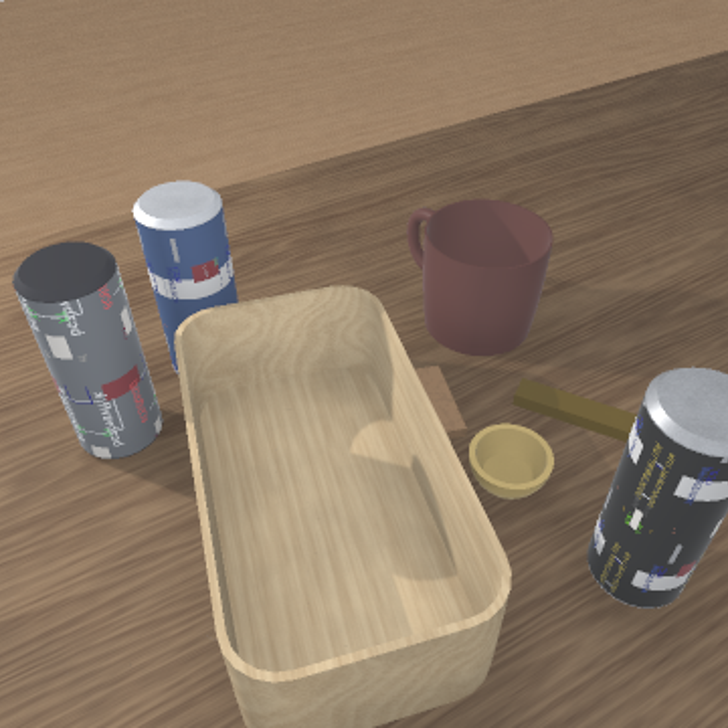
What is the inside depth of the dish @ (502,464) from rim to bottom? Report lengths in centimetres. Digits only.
1.8
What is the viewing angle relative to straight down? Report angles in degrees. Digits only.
47
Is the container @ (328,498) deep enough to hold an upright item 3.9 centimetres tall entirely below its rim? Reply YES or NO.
YES
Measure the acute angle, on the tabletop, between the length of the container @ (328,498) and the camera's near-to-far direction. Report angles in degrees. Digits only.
16
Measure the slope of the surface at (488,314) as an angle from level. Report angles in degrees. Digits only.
87
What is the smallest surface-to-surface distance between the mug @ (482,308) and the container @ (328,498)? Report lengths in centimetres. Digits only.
5.8
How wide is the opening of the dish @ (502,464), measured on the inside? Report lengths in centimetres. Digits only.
4.3
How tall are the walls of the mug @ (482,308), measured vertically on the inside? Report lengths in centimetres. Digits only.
7.6
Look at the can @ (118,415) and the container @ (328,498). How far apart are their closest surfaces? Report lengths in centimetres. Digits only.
2.1
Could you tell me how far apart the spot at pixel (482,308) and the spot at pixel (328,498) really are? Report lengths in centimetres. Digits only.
17.0
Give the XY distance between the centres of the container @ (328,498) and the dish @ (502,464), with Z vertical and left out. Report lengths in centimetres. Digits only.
11.7
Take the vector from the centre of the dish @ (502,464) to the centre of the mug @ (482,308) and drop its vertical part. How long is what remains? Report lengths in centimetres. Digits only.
15.4
